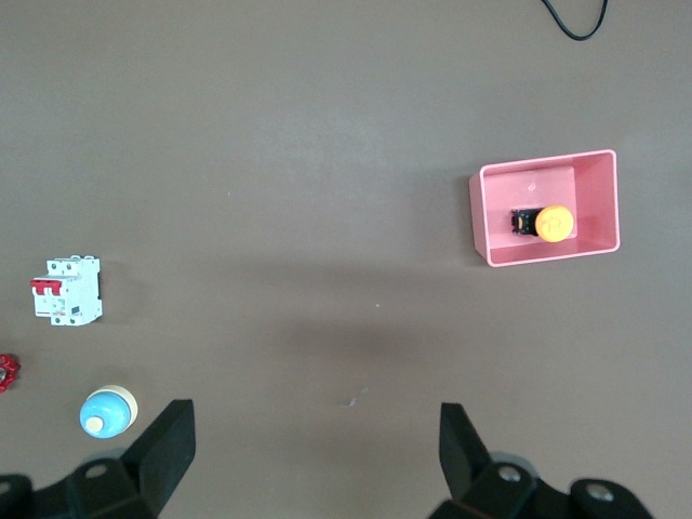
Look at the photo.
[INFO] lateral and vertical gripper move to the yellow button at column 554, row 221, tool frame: Right 23 centimetres, up 7 centimetres.
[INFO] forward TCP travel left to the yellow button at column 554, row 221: 27 centimetres.
